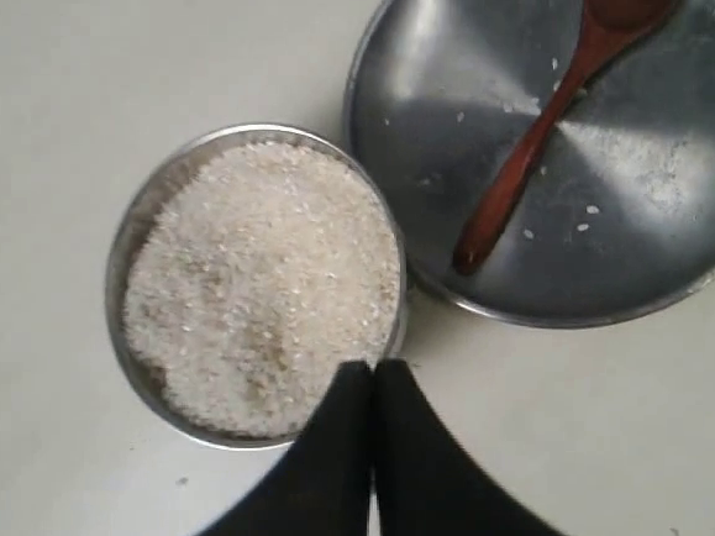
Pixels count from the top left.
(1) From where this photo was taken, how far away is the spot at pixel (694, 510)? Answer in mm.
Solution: 256 millimetres.
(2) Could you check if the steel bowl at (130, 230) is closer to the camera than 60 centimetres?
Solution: Yep.
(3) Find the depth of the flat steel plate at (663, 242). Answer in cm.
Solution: 26.7 centimetres.
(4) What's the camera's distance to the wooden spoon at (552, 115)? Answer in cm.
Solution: 28.5 centimetres.
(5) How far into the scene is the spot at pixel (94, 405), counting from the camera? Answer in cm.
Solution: 34.4 centimetres.
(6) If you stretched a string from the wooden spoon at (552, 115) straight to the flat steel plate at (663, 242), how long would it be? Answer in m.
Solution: 0.076 metres.
